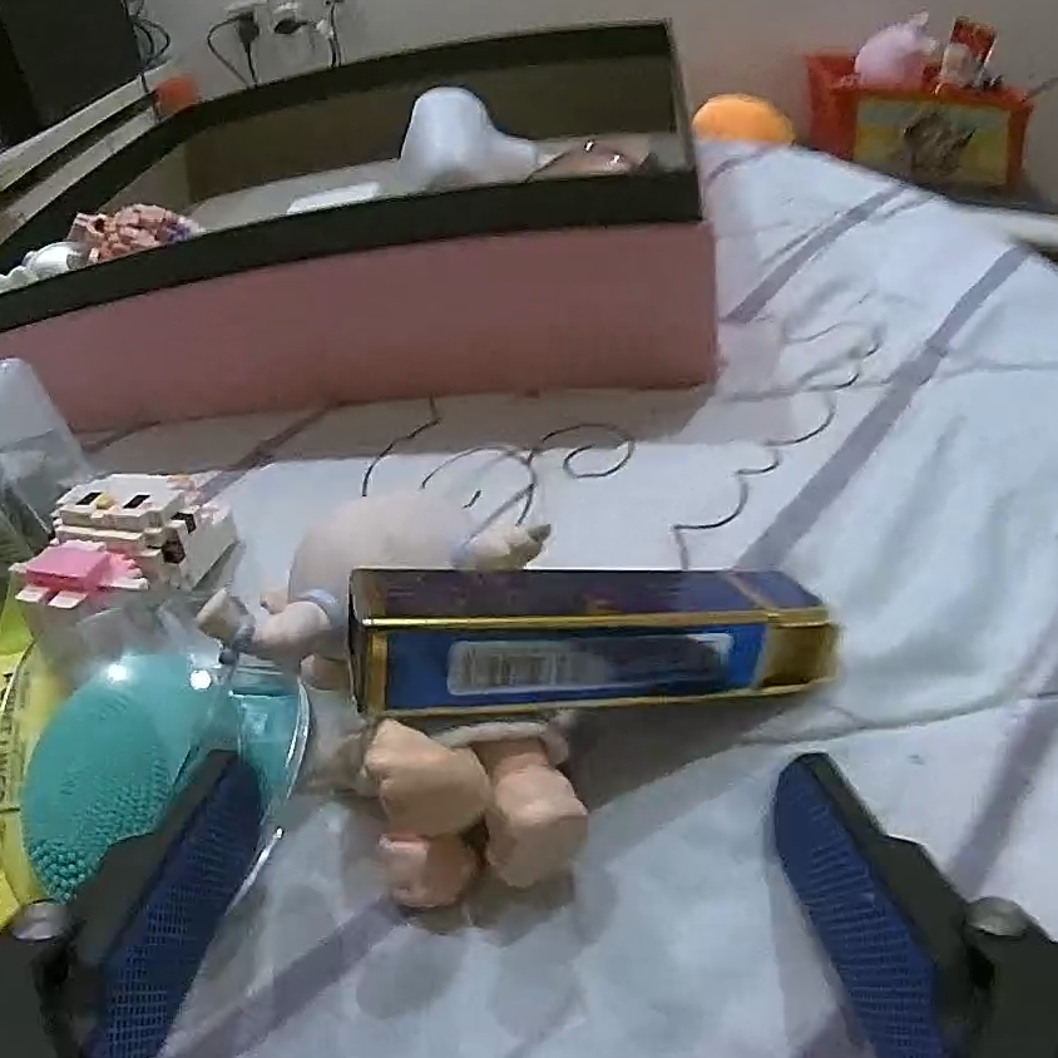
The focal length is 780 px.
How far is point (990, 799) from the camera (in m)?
0.104
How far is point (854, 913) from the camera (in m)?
0.083
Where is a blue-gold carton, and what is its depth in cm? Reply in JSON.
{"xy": [434, 638], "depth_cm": 10.2}
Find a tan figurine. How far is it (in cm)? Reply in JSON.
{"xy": [440, 779], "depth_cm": 9.6}
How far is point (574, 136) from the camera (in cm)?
33.4
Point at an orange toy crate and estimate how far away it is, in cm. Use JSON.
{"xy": [942, 134], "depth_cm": 85.9}
